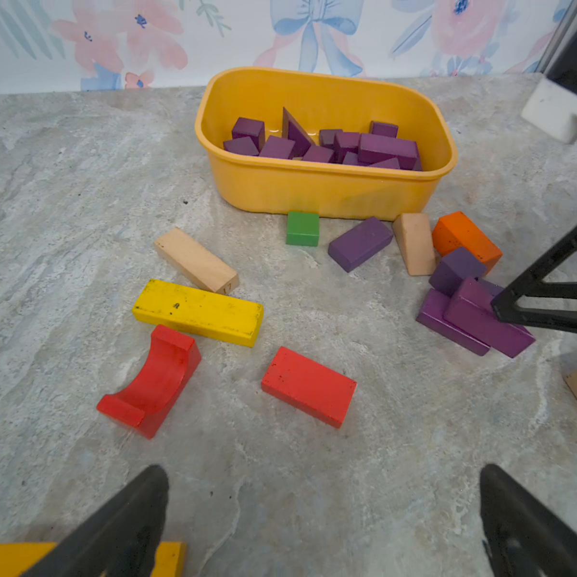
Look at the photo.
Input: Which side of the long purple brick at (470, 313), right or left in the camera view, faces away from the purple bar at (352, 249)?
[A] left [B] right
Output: [B] right
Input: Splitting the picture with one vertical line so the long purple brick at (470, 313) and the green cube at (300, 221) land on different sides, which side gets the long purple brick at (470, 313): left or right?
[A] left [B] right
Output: [B] right
